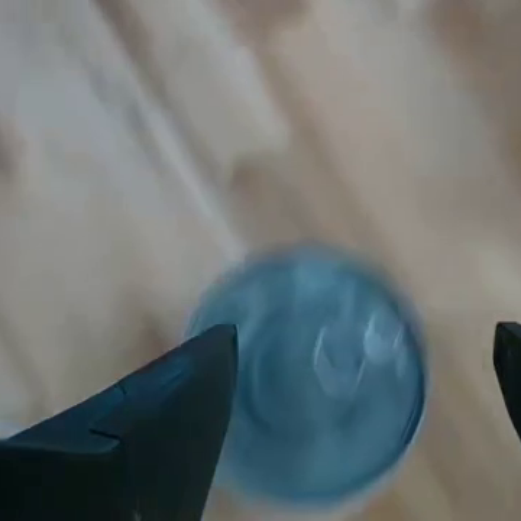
If the end effector travels 1 inch straight along where it's pointed, does it stop short of the silver-lidded can near (330,384)?
Yes.
to point at the silver-lidded can near (330,384) how must the gripper move in left right and up down
(in inches)
Left by 0.4 inches, down by 2.2 inches.
